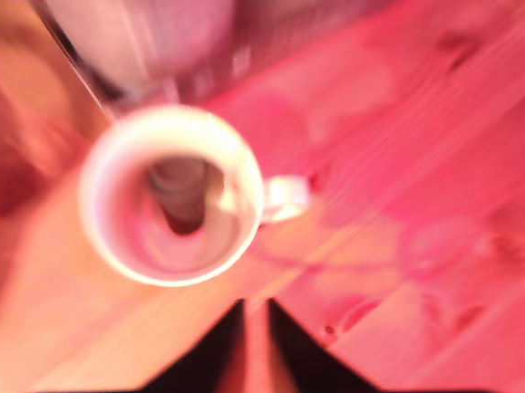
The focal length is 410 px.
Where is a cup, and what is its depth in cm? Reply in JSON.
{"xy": [128, 230], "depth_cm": 22.8}
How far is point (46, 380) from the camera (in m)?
0.247
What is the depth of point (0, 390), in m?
0.244
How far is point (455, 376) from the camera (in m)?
0.262
